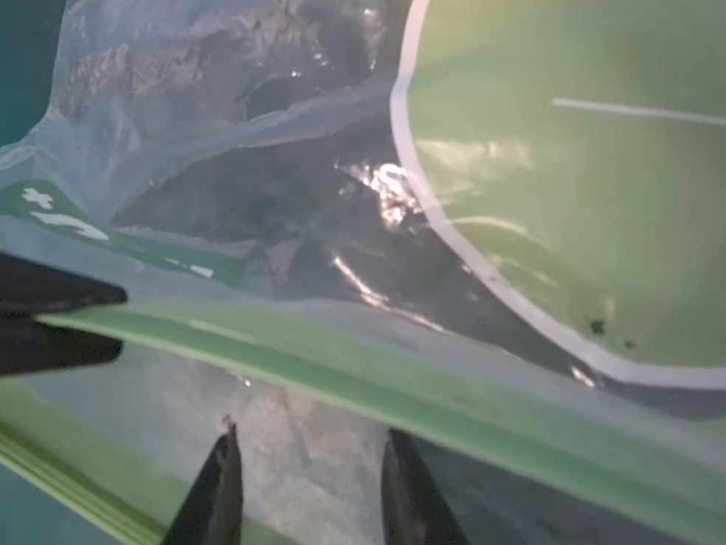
the spot at pixel (437,481) distance from lens = 13.9cm
relative depth the spot at pixel (334,517) wrt the spot at pixel (218,527) = 7.2cm
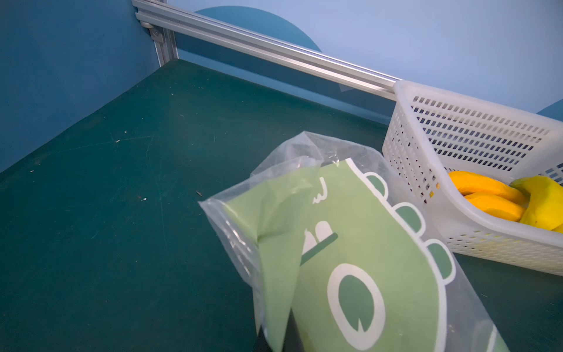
the spot at pixel (166,102) distance from lens = 33.6cm
relative depth the spot at pixel (222,284) wrt the spot at pixel (404,275) = 7.7cm
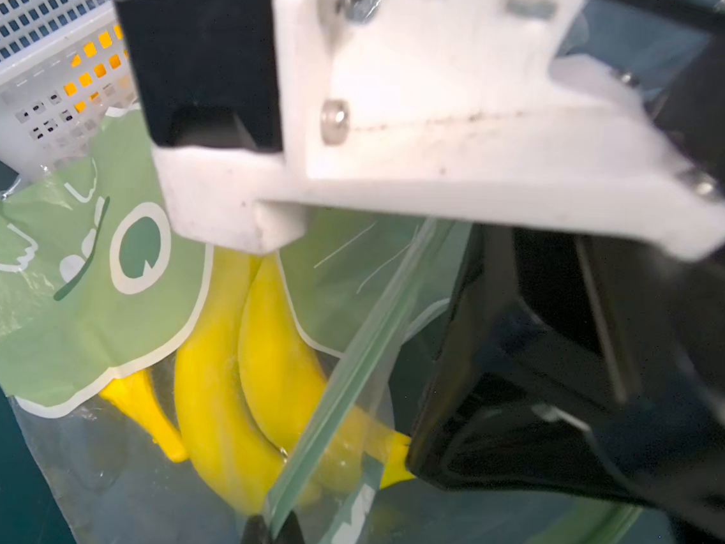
the spot at pixel (48,400) distance from lens = 14.8cm
relative depth the spot at pixel (173,275) wrt the spot at pixel (277,121) = 10.2cm
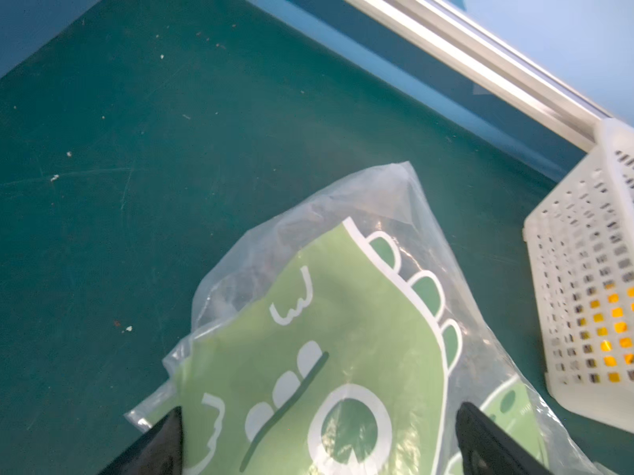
the spot at pixel (46,34) distance from lens = 22.4cm
relative depth the spot at pixel (415,147) wrt the spot at pixel (48,158) = 10.5cm
